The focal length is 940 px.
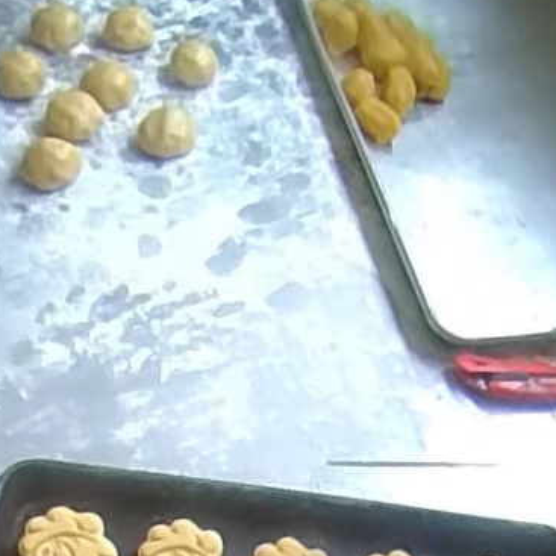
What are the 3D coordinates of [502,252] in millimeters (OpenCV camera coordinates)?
(209, -23, 885)

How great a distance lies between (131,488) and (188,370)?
0.17 meters

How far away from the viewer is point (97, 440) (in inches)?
28.14

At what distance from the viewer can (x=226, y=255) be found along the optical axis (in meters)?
0.87

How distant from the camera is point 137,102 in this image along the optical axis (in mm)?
1002

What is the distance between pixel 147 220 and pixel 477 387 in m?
0.34

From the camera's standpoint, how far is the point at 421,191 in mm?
933

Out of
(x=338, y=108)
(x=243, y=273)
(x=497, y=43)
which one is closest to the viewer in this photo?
(x=243, y=273)

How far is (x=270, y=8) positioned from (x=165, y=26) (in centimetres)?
12.8

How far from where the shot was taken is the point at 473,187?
0.96m

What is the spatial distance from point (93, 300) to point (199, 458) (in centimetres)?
18.3

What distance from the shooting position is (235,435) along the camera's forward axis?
73.2 centimetres

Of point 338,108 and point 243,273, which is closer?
point 243,273

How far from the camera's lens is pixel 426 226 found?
34.95 inches

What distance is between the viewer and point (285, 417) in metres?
0.75

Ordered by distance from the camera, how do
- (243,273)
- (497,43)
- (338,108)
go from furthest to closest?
1. (497,43)
2. (338,108)
3. (243,273)

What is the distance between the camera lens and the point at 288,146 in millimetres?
973

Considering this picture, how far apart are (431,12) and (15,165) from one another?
0.53m

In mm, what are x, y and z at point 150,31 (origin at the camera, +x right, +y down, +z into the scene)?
(-140, -267, 1059)

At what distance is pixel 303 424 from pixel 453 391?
0.13 metres

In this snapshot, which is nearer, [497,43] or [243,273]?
[243,273]

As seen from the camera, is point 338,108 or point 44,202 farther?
point 338,108

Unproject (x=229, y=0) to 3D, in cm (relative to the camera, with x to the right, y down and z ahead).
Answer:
(-5.8, -32.4, 114.6)
